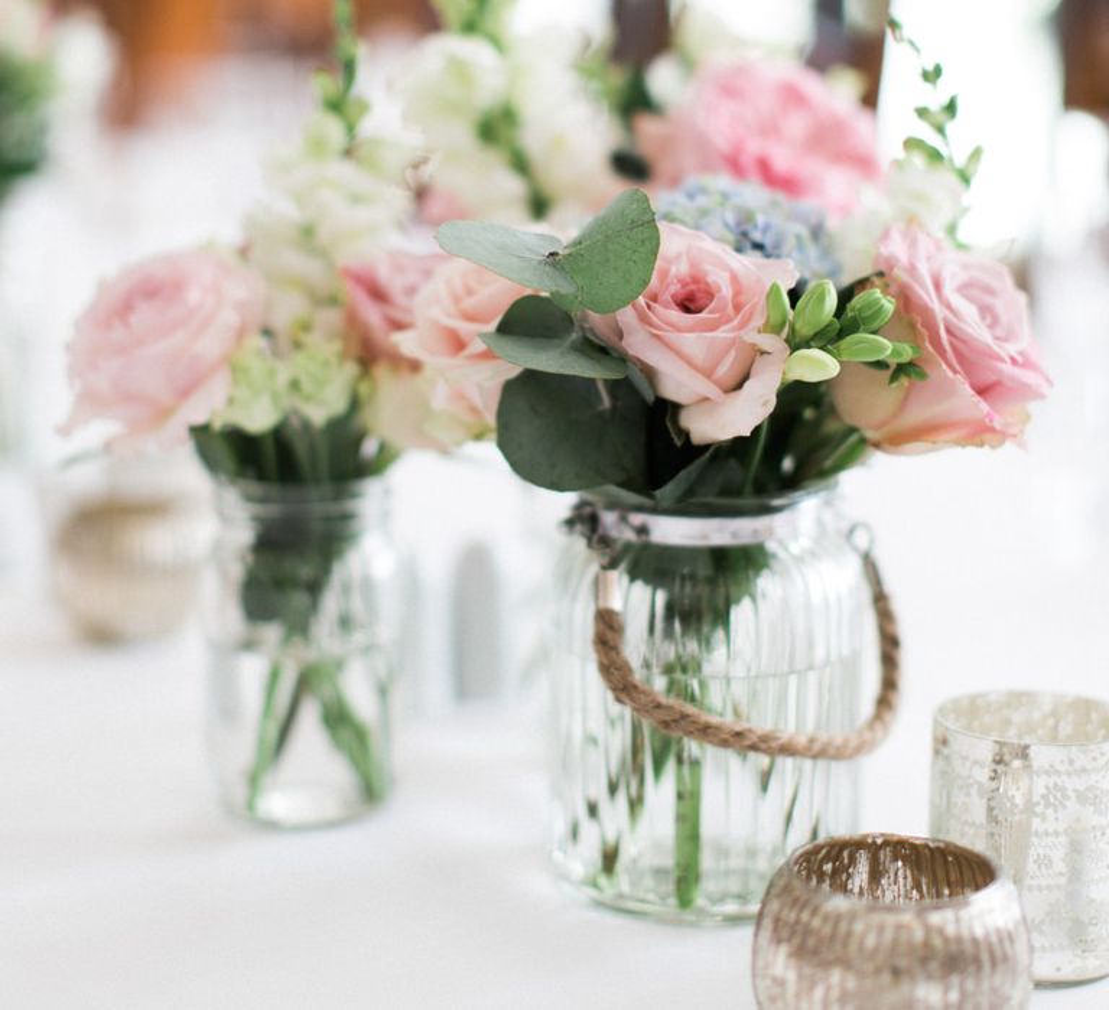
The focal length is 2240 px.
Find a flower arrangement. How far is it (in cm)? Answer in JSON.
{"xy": [748, 349], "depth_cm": 69.3}
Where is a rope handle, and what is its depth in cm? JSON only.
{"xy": [744, 732], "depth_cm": 72.1}
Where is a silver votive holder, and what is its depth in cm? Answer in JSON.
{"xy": [890, 929], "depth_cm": 61.8}
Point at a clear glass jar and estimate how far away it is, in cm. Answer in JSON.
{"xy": [721, 660], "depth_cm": 74.7}
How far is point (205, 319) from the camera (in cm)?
78.0
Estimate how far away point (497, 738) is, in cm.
95.5
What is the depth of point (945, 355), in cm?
69.4
